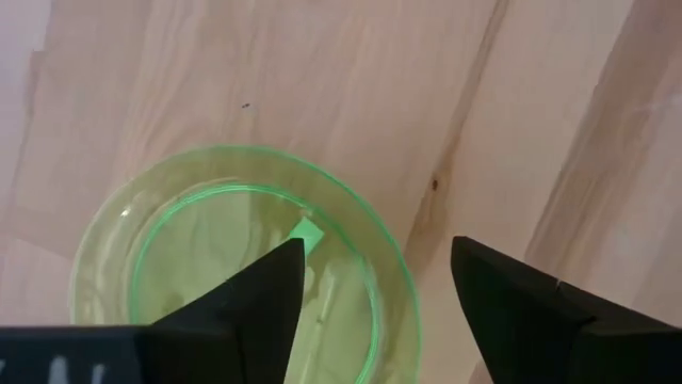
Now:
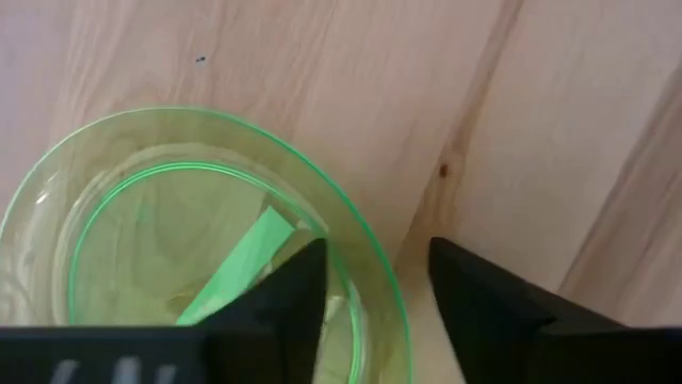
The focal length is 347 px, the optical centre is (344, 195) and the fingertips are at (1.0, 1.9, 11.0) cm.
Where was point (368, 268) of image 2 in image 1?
[383, 257]
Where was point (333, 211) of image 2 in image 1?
[354, 218]
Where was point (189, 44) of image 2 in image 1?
[235, 94]
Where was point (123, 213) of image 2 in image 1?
[180, 228]
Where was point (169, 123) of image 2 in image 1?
[219, 158]
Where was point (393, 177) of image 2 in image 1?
[400, 190]
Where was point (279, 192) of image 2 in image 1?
[312, 206]
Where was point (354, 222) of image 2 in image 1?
[372, 224]
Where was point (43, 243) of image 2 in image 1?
[117, 255]
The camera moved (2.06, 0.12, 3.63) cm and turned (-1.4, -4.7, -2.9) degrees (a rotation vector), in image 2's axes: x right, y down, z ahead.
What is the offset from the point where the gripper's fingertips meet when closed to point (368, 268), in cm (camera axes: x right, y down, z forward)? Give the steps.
Match in image 1: (383, 257)
Lens distortion: small
Corrected for the turn = (383, 257) rotated by (1.4, 4.7, 2.9) degrees = (409, 252)
Parallax in x = 409 - 368 = 41 px
Pixels from centre = 409 - 344 = 65 px
Depth = (focal length * move right - pixels from centre * move ahead) / parallax = (347 * 2.06 - 65 * 3.63) / 41 = (714.82 - 235.95) / 41 = 478.87 / 41 = 11.7 cm
Right of the camera = (x - centre x) * depth / focal length = (368 - 344) * 11.7 / 347 = 0.8 cm
Down from the camera = (y - centre y) * depth / focal length = (268 - 195) * 11.7 / 347 = 2.5 cm
From the fingertips = (right, down, depth) - fingertips = (0.8, 2.5, 11.7) - (1.0, 1.9, 11.0) = (-0.2, 0.6, 0.7) cm
If I closed now, would that point be between the fingertips? maybe
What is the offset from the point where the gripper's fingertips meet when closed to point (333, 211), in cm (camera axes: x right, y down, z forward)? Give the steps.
Match in image 1: (354, 218)
Lens distortion: small
Corrected for the turn = (354, 218) rotated by (1.4, 4.7, 2.9) degrees = (382, 211)
Parallax in x = 382 - 333 = 49 px
Pixels from centre = 382 - 344 = 38 px
Depth = (focal length * move right - pixels from centre * move ahead) / parallax = (347 * 2.06 - 38 * 3.63) / 49 = (714.82 - 137.94) / 49 = 576.88 / 49 = 11.8 cm
Right of the camera = (x - centre x) * depth / focal length = (333 - 344) * 11.8 / 347 = -0.4 cm
Down from the camera = (y - centre y) * depth / focal length = (211 - 195) * 11.8 / 347 = 0.5 cm
From the fingertips = (right, down, depth) - fingertips = (-0.4, 0.5, 11.8) - (1.0, 1.9, 11.0) = (-1.4, -1.4, 0.8) cm
If I closed now, would that point be between the fingertips? maybe
